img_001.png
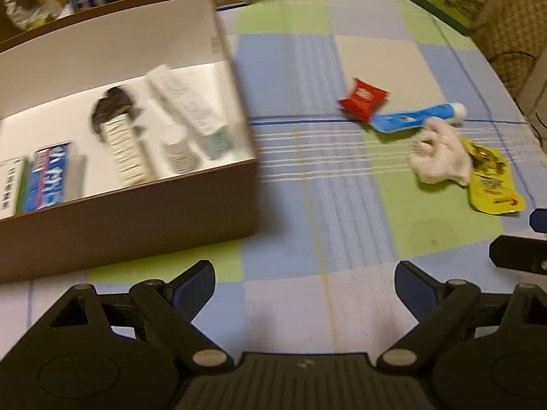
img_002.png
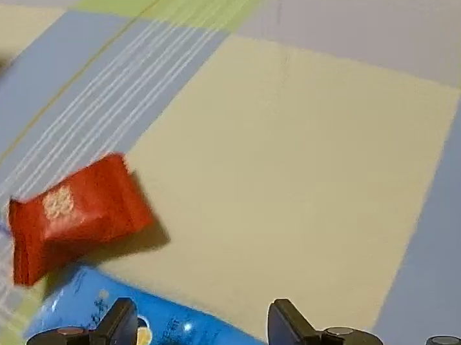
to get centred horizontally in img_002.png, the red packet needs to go right.
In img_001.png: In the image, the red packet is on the right.
